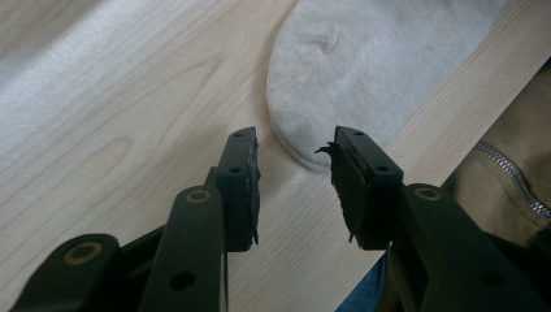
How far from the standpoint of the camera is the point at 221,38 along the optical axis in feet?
0.39

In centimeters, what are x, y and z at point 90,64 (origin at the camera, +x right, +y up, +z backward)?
(-7.1, 3.5, -10.7)

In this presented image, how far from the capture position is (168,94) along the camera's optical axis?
11.5 centimetres

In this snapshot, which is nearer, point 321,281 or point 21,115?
point 21,115

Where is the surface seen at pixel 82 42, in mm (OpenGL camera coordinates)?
(-73, 43, -105)

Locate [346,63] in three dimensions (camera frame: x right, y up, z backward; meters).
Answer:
(0.033, 0.044, -0.133)

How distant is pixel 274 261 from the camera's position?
132 mm

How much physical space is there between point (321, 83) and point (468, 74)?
87mm

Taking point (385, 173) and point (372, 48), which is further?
point (372, 48)

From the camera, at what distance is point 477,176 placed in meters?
0.20

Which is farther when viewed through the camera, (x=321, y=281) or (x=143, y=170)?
(x=321, y=281)

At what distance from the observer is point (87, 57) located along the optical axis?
106 millimetres

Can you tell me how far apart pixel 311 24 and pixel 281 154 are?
0.06 metres

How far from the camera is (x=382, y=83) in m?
0.14

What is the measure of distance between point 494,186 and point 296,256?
0.16 metres

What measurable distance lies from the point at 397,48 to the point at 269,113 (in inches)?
2.86

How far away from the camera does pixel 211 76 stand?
118 mm

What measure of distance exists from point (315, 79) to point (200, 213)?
0.289 ft

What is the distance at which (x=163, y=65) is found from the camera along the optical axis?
11.3 cm

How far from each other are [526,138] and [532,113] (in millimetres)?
18

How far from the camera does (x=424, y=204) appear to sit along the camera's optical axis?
0.07 m

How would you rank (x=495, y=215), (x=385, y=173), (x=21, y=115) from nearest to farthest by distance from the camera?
(x=385, y=173) → (x=21, y=115) → (x=495, y=215)

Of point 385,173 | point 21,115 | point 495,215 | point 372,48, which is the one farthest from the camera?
point 495,215
